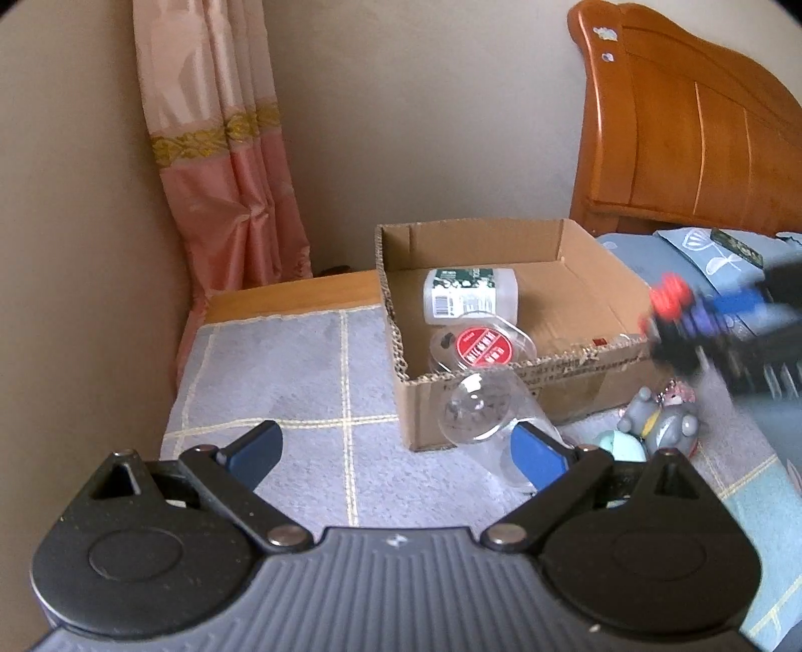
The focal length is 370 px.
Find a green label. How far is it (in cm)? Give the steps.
Pixel: (480, 277)
Edges: (433, 279), (493, 278)
Size in pixels = √((493 − 433)² + (279 − 278)²) = 60 px
Physical size ≈ 5.5 cm
Distance = focal length × physical size ÷ size in pixels = 370 × 5.5 ÷ 60 = 33.9 cm
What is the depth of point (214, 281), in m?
0.65
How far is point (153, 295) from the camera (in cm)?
54.1
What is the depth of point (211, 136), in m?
0.47
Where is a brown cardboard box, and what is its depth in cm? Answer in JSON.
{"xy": [577, 295], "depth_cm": 39.5}
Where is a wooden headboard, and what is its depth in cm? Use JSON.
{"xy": [652, 161], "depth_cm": 66.5}
